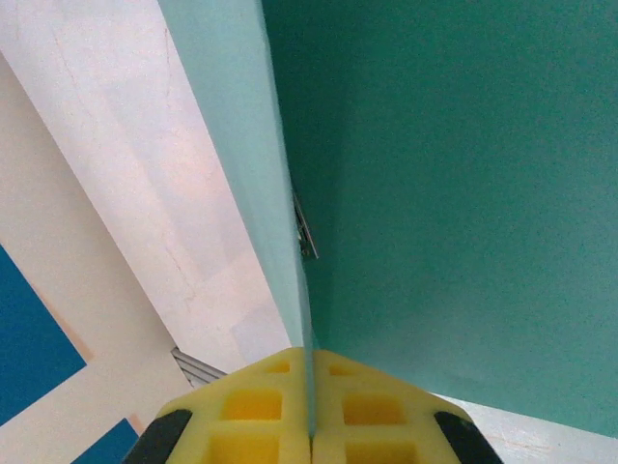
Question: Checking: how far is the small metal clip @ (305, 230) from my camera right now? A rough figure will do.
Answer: 0.27 meters

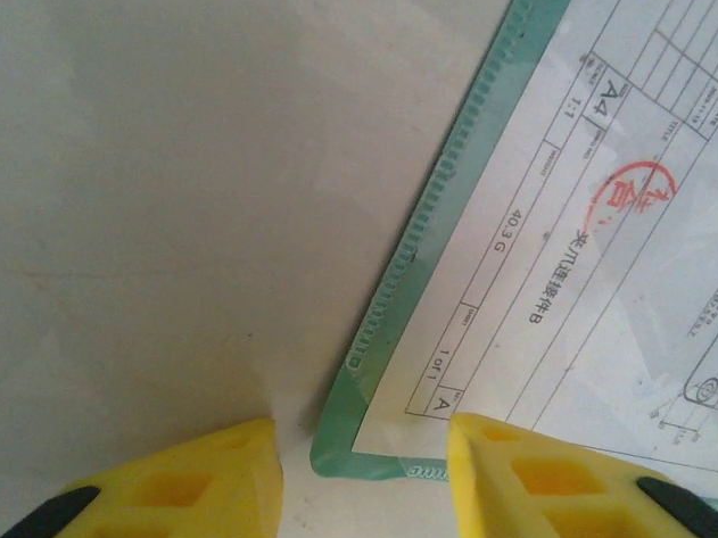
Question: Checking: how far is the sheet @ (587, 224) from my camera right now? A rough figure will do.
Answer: 0.09 meters

